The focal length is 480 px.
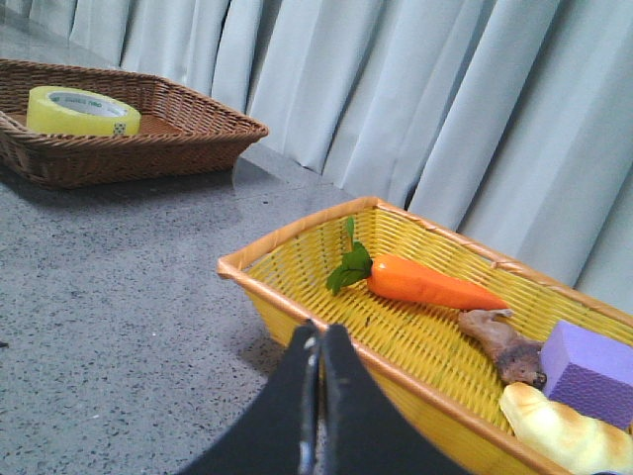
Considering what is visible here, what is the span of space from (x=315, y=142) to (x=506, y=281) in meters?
0.41

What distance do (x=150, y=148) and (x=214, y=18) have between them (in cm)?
43.7

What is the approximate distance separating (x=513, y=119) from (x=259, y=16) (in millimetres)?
434

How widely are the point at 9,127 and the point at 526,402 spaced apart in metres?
0.46

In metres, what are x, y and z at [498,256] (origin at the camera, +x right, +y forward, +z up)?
(0.182, 0.497, -0.030)

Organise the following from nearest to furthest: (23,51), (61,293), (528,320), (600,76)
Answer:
(61,293) → (528,320) → (600,76) → (23,51)

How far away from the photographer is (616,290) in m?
0.60

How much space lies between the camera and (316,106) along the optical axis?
77.2cm

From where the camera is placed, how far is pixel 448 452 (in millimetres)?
286

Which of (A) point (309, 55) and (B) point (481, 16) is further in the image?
(A) point (309, 55)

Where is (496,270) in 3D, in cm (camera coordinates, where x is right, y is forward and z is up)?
(17.8, 49.2, -4.4)

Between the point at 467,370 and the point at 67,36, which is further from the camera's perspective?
the point at 67,36

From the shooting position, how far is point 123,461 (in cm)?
24.3

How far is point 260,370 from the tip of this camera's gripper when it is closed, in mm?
229

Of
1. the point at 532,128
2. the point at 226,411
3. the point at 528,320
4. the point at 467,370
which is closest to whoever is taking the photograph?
the point at 226,411

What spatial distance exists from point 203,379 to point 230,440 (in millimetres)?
256

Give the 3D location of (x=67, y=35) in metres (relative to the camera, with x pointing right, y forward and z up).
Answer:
(-0.563, 1.089, 0.428)

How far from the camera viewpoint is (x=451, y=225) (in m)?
0.68

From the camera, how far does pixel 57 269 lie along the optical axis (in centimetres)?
36.0

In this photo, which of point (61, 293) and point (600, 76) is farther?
point (600, 76)

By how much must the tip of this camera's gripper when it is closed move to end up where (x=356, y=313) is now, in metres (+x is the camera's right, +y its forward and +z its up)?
(0.031, 0.310, -0.044)

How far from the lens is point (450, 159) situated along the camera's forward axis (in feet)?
2.16

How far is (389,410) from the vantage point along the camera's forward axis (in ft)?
0.25

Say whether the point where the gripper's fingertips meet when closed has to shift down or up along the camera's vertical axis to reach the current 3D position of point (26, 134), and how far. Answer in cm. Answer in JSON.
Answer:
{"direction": "up", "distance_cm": 10.8}

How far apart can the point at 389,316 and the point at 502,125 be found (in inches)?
13.29

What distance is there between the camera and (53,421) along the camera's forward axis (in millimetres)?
250

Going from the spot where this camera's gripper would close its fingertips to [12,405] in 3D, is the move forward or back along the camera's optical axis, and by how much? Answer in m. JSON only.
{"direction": "forward", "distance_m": 0.133}
